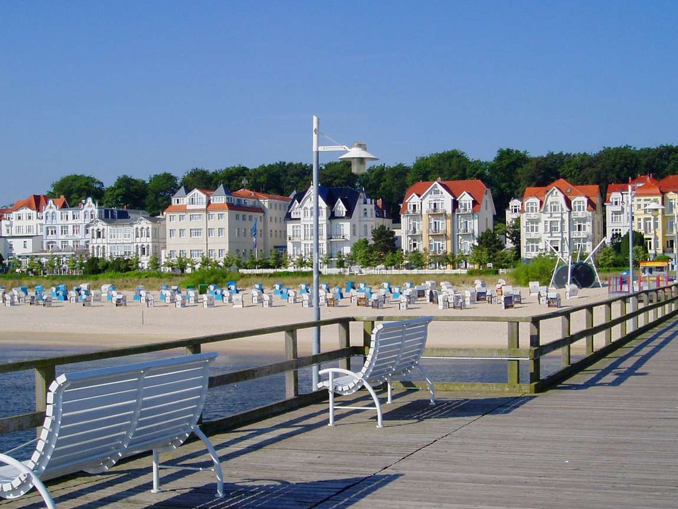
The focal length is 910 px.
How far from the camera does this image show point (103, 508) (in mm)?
5532

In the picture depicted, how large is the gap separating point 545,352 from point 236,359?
60.4ft

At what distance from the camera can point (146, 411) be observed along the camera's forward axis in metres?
5.16

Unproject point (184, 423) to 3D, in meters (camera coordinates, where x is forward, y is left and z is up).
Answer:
(5.60, 0.95, -1.04)

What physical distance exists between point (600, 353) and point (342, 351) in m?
6.44

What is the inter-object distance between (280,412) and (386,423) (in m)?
1.19

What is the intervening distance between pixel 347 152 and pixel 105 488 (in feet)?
22.9

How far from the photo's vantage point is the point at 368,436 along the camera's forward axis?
791cm

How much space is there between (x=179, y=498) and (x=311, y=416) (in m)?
3.28

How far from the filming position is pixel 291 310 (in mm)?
47981

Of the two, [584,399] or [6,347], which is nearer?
[584,399]

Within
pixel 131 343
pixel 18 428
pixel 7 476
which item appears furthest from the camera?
pixel 131 343

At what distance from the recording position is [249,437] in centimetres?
790

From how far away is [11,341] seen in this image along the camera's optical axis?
37.5 metres

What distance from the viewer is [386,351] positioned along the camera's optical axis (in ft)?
27.4

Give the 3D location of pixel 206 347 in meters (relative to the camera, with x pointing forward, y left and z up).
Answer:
(37.28, 5.46, -3.82)

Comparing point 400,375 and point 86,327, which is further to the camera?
point 86,327

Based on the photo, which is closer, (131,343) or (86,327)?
(131,343)

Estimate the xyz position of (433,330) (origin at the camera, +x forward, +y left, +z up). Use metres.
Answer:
(36.48, -3.81, -3.05)

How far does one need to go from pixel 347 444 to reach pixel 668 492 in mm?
2659

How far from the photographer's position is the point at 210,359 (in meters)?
5.59

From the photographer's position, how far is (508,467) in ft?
21.7

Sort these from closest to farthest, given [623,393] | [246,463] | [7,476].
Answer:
1. [7,476]
2. [246,463]
3. [623,393]
